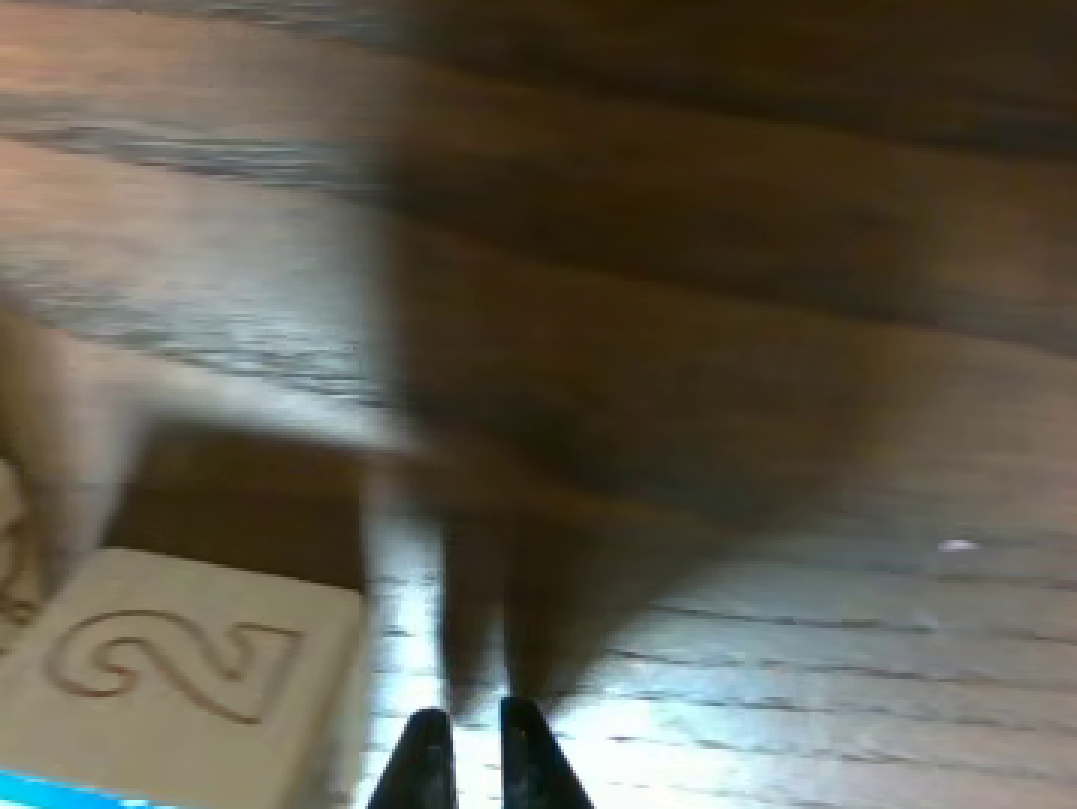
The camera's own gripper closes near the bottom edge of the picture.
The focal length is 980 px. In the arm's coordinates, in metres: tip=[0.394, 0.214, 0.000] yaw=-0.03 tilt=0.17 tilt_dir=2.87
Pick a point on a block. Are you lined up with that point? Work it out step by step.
Block: pixel (137, 771)
Spot straight below the gripper: (459, 732)
Gap right in the image ≈ -0.020 m
Gap up in the image ≈ 0.015 m (measured parallel to the ground, though from here the point appears below the landing spot)
Image right, in the arm's axes = (cos(yaw), sin(yaw)) = (cos(-0.03), sin(-0.03)) = (1.000, -0.030)
Image up, in the arm's axes = (-sin(yaw), cos(yaw)) = (0.030, 1.000)
Move = gap right · image right + gap up · image up = -0.020 · (1.000, -0.030) + 0.015 · (0.030, 1.000) = (-0.020, 0.016) m
Goal = tip + move = (0.394, 0.214) + (-0.020, 0.016) = (0.374, 0.230) m
Distance to move = √((-0.020)² + 0.016²) = 0.026 m
Lined up (within 0.02 m)? 0.026 ≥ 0.02, so no
